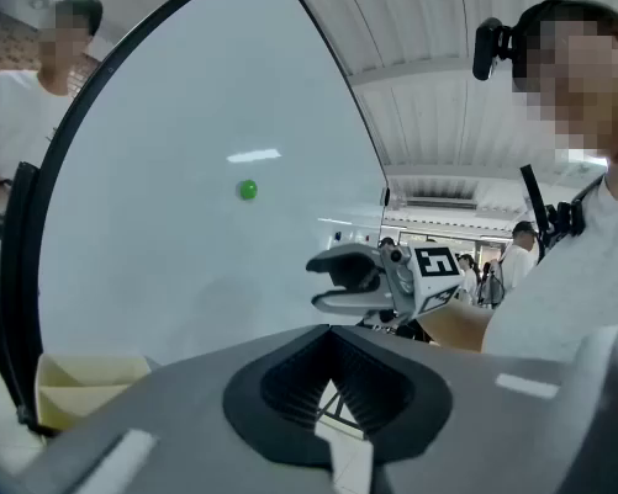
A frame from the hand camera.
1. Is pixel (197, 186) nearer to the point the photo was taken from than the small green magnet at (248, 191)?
Yes
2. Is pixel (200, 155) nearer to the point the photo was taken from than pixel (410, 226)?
Yes
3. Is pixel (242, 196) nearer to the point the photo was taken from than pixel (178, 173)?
No
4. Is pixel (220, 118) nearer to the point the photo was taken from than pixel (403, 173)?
Yes
